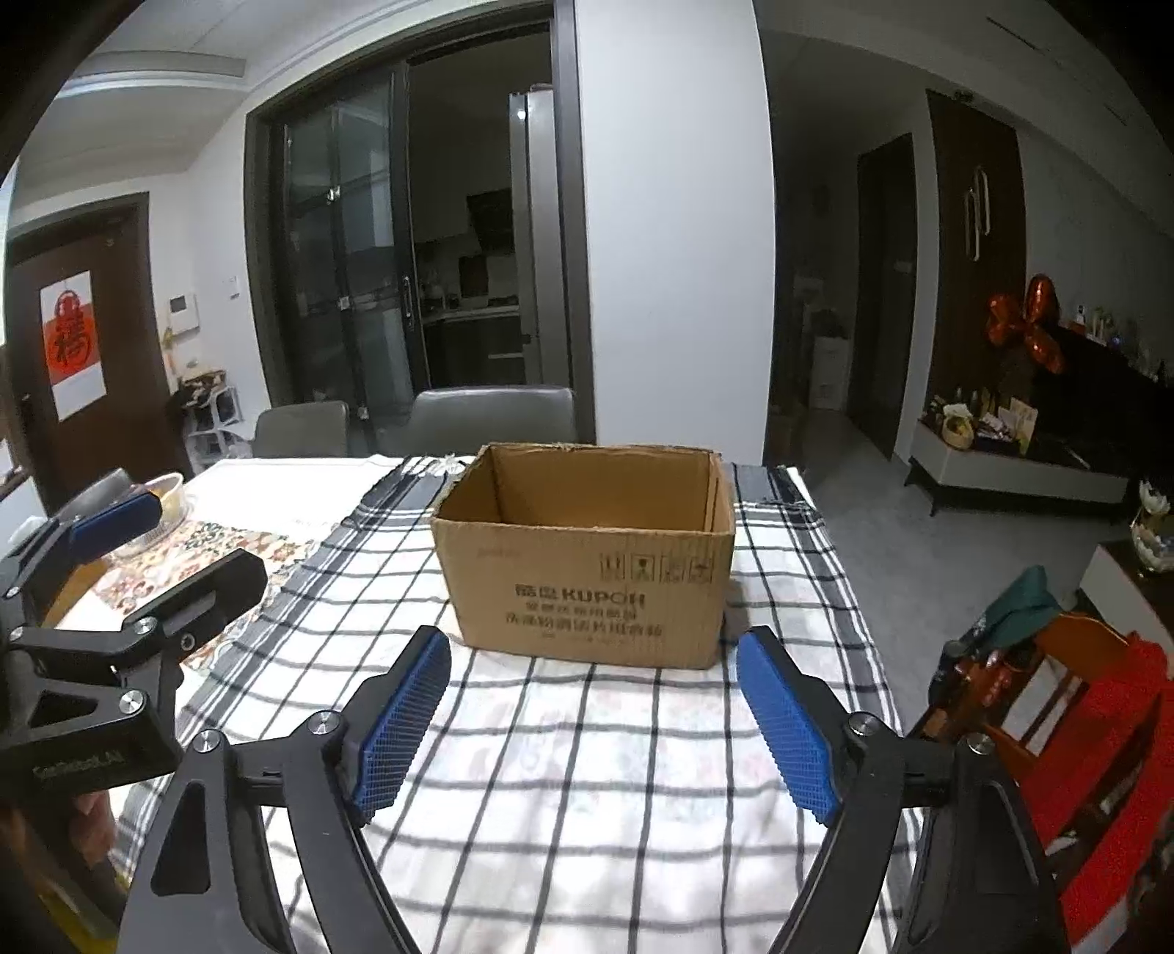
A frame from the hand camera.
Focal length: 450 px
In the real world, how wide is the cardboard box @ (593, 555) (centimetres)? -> 22.8
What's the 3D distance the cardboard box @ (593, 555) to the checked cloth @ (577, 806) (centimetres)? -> 18.9
